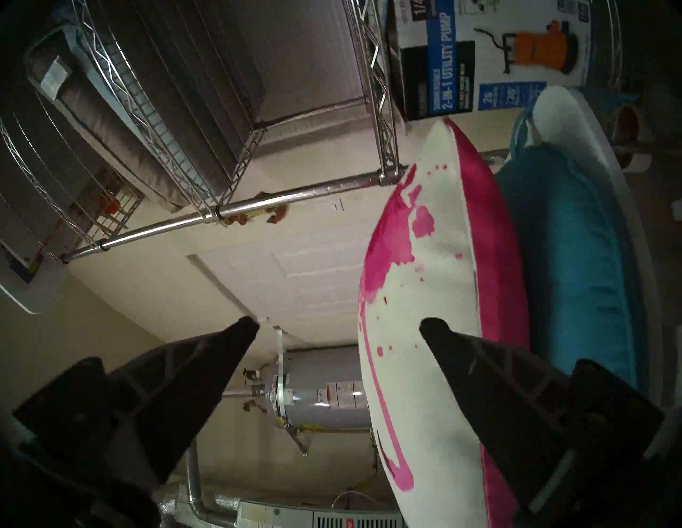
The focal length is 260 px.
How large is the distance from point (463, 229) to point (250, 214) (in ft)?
3.586

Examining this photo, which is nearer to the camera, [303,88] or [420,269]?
[420,269]

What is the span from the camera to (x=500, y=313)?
16.3cm

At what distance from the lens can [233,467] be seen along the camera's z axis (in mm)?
2102

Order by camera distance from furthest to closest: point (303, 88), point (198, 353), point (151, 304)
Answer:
point (151, 304) > point (303, 88) > point (198, 353)

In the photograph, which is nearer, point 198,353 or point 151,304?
point 198,353

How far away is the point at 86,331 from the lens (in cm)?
164.3

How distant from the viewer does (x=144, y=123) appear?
13.90 inches

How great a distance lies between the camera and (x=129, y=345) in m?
2.012

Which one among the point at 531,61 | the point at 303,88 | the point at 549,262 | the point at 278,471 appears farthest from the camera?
the point at 278,471

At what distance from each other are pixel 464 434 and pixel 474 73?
1.471ft

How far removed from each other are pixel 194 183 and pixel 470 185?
0.502m

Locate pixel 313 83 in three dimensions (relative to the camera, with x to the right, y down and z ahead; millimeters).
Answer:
(-88, -606, 827)

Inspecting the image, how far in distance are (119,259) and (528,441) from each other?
1934 millimetres

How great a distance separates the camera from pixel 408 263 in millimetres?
187

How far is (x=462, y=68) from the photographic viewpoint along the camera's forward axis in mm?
333

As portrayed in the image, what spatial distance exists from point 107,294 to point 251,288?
1195 millimetres

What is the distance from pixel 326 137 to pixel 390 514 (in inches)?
72.86

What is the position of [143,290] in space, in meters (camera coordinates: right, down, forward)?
(-1.352, 0.196, 1.653)

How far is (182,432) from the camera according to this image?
0.218ft

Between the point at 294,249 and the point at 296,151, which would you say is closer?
the point at 296,151

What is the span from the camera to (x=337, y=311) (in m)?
1.861

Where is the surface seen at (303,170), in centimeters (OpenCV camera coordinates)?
(-13.7, -35.5, 98.8)
